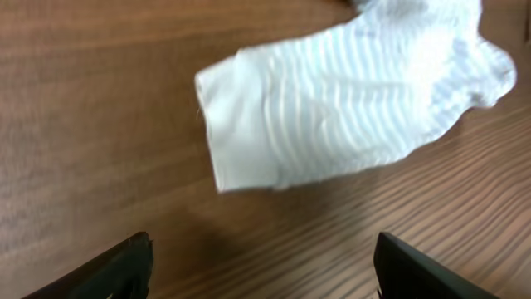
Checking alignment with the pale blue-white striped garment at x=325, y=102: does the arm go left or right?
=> Relative to the gripper, the pale blue-white striped garment at x=325, y=102 is on the right.
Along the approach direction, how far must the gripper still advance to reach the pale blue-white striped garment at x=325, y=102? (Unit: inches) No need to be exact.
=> Looking down the gripper's axis, the fingertips are behind the pale blue-white striped garment at x=325, y=102 by 4 in.
